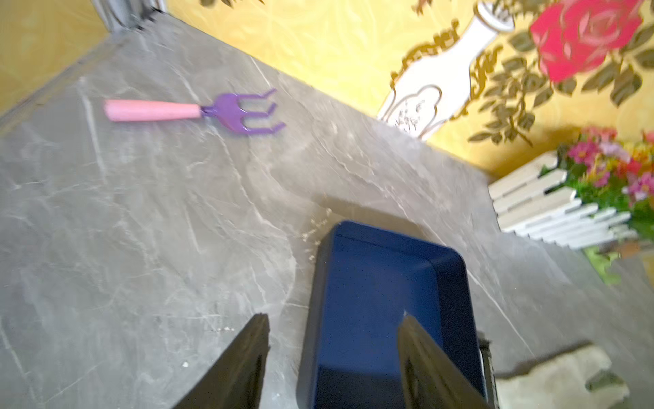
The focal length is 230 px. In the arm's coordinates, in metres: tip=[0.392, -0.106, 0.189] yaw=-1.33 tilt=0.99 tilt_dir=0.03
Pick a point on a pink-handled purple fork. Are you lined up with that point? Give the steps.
Pink-handled purple fork: pixel (191, 109)
Where the gripper would land if it went straight down: (277, 327)
Offset right in the picture ≈ -0.145 m
Offset up in the picture ≈ 0.251 m
Picture right, in the arm's axes = (cos(yaw), sin(yaw)) = (cos(-1.33), sin(-1.33)) = (0.238, -0.971)
Picture up, in the arm's axes = (-sin(yaw), cos(yaw)) = (0.971, 0.238)
Move = offset right · picture right + offset up · picture up = -0.145 · (0.238, -0.971) + 0.251 · (0.971, 0.238) = (0.209, 0.201) m
New position = tip + move = (0.392, -0.106) + (0.209, 0.201) = (0.601, 0.095) m
Length of the move = √(0.209² + 0.201²) = 0.290 m
Lined up (within 0.02 m)? 0.290 ≥ 0.02, so no
